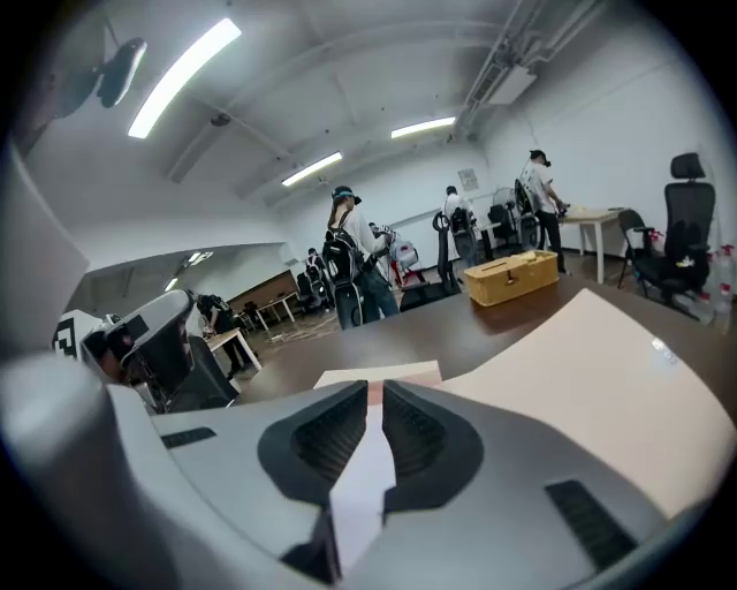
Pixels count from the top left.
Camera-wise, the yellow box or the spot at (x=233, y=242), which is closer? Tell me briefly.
The yellow box.
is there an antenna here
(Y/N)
N.
